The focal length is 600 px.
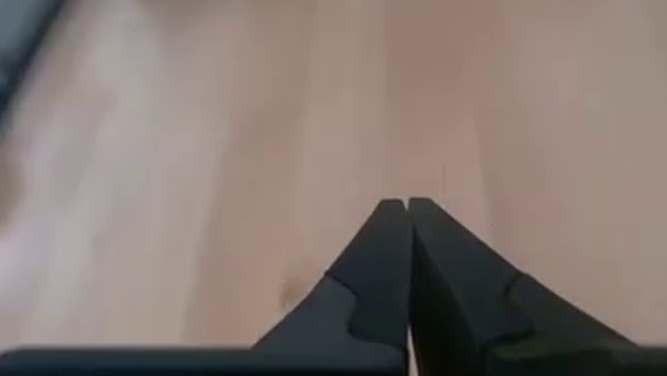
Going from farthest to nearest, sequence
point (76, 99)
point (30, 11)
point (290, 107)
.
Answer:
point (30, 11) > point (76, 99) > point (290, 107)

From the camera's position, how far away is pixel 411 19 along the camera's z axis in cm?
35.3

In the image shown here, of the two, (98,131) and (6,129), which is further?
(6,129)

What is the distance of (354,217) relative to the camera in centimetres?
28.3

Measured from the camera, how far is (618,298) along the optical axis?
22.5 cm

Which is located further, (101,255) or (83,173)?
(83,173)

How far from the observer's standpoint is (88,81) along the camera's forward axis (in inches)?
16.49

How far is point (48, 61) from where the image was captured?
45.1 cm

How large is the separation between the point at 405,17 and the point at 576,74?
0.362ft

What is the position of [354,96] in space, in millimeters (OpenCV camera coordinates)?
(12, -51, 330)

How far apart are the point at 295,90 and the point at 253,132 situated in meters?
0.036

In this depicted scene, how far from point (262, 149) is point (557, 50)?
16.4cm

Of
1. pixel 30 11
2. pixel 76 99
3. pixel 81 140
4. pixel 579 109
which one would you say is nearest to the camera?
pixel 579 109

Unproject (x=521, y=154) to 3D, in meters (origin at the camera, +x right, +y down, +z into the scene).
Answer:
(0.087, -0.016, 0.275)

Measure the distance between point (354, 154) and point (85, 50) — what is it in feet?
0.844

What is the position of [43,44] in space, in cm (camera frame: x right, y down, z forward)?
(-23.0, -11.4, 47.1)

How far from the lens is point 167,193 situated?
330mm

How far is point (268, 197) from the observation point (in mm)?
306

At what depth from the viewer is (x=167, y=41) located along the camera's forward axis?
419mm

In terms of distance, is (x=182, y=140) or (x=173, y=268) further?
(x=182, y=140)

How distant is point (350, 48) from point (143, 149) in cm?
13.7

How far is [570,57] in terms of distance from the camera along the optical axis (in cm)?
29.9

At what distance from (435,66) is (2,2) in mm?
422
